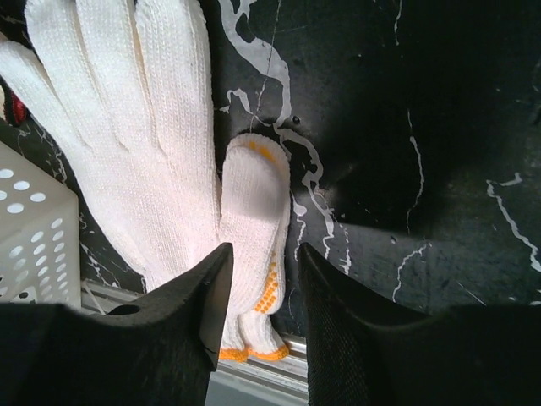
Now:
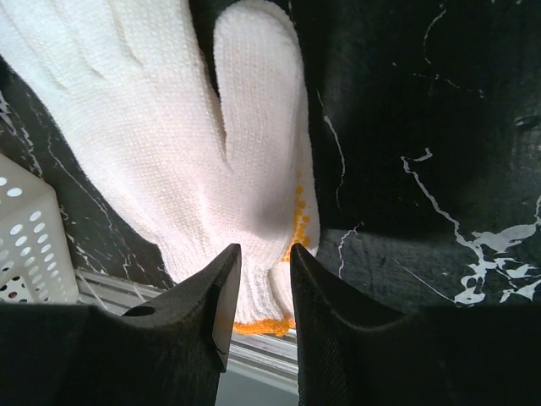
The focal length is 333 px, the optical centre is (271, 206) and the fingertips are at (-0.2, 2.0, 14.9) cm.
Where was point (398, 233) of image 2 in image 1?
[468, 256]
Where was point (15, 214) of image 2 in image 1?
[38, 220]
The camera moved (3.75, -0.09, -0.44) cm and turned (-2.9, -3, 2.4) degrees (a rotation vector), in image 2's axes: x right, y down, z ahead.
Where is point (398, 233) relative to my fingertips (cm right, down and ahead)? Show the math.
In image 1: (468, 256)
Lens distortion: small
With the camera's turn undone = (468, 256) rotated by (2.9, 3, -2.4) degrees = (493, 231)
Disparity in x = 493 − 398 = 95 px
Pixels from centre = 493 − 271 = 222 px
Depth = (focal length × move right − pixels from centre × move ahead) ÷ disparity = (333 × 3.75 − 222 × (-0.44)) ÷ 95 = (1248.75 − (-97.68)) ÷ 95 = 1346.43 ÷ 95 = 14.2 cm
Right of the camera = (x − centre x) × depth ÷ focal length = (398 − 271) × 14.2 ÷ 333 = 5.4 cm
Down from the camera = (y − centre y) × depth ÷ focal length = (233 − 206) × 14.2 ÷ 333 = 1.2 cm
From the fingertips = (right, down, depth) − fingertips = (5.4, 1.2, 14.2) − (-0.2, 2.0, 14.9) = (5.6, -0.8, -0.7) cm
Between the fingers? no
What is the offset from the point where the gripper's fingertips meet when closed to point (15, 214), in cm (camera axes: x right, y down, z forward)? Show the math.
In image 1: (38, 220)
Lens distortion: small
With the camera's turn undone = (38, 220) rotated by (2.9, 3, -2.4) degrees = (64, 212)
Disparity in x = 64 − 15 = 49 px
Pixels from centre = 64 − 271 = -207 px
Depth = (focal length × move right − pixels from centre × move ahead) ÷ disparity = (333 × 3.75 − (-207) × (-0.44)) ÷ 49 = (1248.75 − 91.08) ÷ 49 = 1157.67 ÷ 49 = 23.6 cm
Right of the camera ≈ -18.4 cm
Down from the camera ≈ 0.6 cm
From the fingertips = (right, down, depth) − fingertips = (-18.4, 0.6, 23.6) − (-0.2, 2.0, 14.9) = (-18.2, -1.4, 8.7) cm
Between the fingers? no
